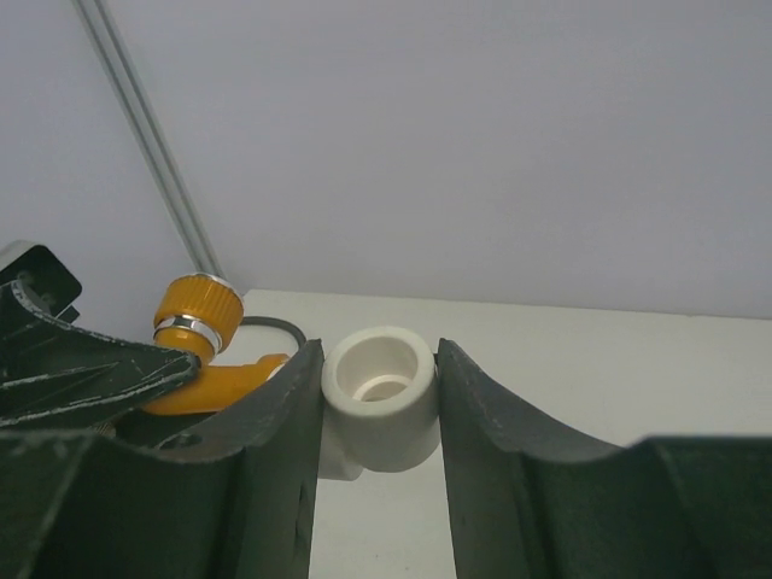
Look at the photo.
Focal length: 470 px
The real-world width of the white fitting at column 379, row 376 is close to 3.0 centimeters.
